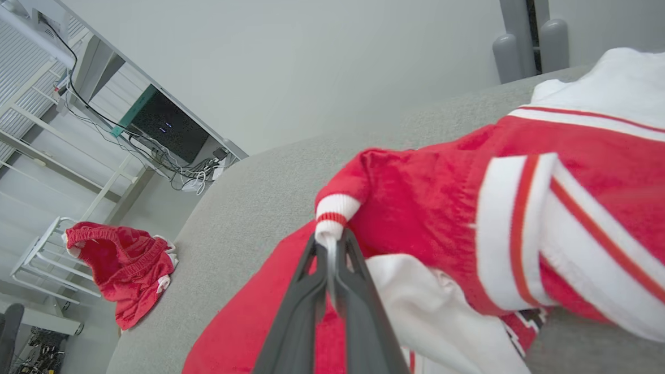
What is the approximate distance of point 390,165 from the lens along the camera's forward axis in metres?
0.148

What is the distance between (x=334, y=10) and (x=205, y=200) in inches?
18.01

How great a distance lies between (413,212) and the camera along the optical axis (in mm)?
141

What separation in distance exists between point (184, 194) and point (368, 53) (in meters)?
1.706

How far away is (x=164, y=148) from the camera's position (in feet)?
6.661

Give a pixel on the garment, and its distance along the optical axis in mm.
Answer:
(435, 195), 137 mm

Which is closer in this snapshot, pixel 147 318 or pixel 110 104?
pixel 147 318

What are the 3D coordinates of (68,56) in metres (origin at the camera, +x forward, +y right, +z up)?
(1.259, -1.207, 0.600)

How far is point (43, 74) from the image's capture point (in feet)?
7.271

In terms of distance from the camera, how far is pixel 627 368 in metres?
0.108

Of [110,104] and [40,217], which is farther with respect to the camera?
[110,104]

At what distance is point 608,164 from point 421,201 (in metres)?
0.105

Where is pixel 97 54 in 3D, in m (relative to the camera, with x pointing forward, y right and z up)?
(1.163, -0.981, 0.555)

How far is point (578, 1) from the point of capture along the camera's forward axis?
1.423 ft

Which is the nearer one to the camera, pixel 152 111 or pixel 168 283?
pixel 168 283

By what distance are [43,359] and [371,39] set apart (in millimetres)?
2790

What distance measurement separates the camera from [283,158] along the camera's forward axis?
1.514ft

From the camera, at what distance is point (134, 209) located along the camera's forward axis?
253.6 centimetres
